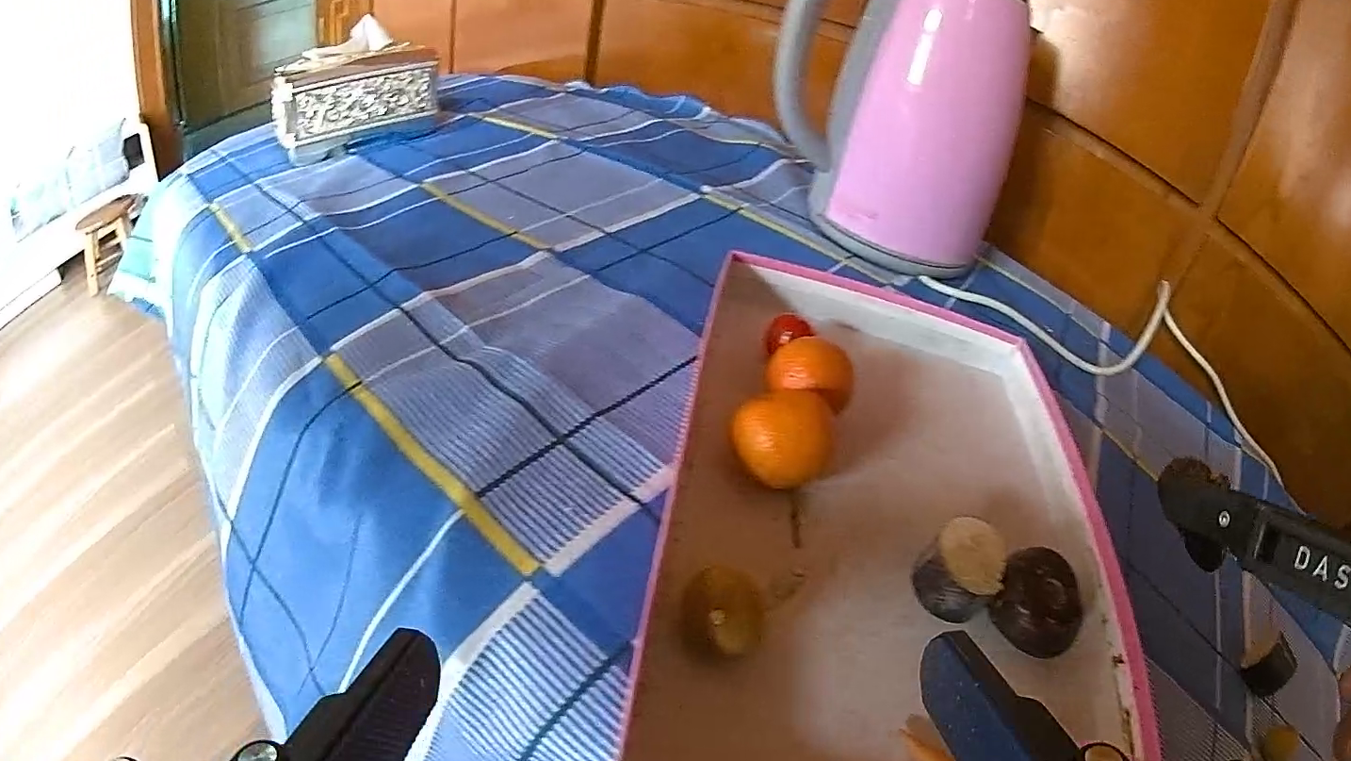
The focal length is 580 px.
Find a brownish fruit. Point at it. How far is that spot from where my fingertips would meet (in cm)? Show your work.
Where the fingertips would meet: pixel (677, 613), depth ≈ 13.1 cm
Brownish fruit: pixel (723, 612), depth ≈ 16.6 cm
Ahead = object depth - fingertip depth = 16.6 - 13.1 = 3.5 cm
Right of the fingertips ≈ 1.3 cm
Down from the fingertips ≈ 0.9 cm
Distance = √(ahead² + right² + down²) = √(3.5² + 1.3² + 0.9²) = 3.8 cm
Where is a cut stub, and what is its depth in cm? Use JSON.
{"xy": [958, 570], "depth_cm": 18.7}
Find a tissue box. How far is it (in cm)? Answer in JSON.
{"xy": [355, 100], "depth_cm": 42.1}
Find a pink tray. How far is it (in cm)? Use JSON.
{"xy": [871, 544], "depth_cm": 21.9}
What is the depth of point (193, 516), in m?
0.707
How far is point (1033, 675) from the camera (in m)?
0.184
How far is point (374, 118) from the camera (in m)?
0.451
